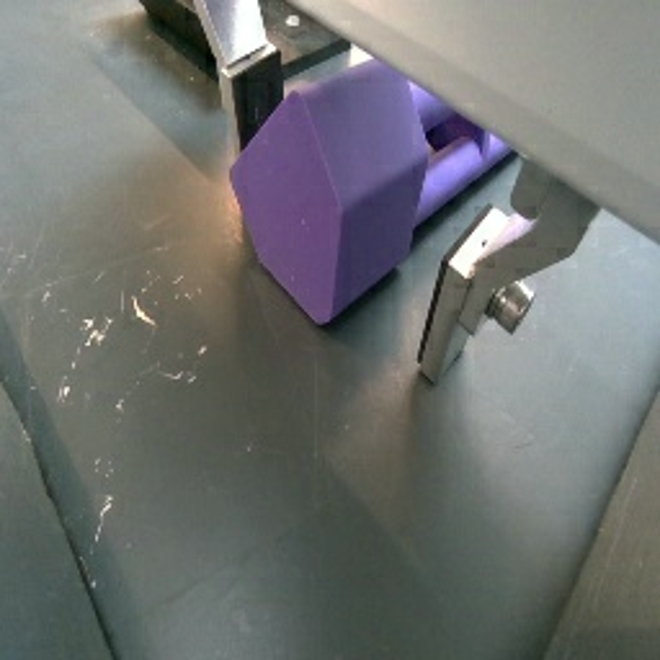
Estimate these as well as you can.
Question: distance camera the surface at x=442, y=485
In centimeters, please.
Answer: 11.1 centimeters

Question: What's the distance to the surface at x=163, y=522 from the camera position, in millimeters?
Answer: 102 millimeters

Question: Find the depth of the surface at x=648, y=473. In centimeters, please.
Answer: 10.2 centimeters

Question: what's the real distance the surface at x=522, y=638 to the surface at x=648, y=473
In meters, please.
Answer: 0.046 meters

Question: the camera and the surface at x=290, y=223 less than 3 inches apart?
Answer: no

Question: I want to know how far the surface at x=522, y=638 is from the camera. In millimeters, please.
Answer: 93 millimeters

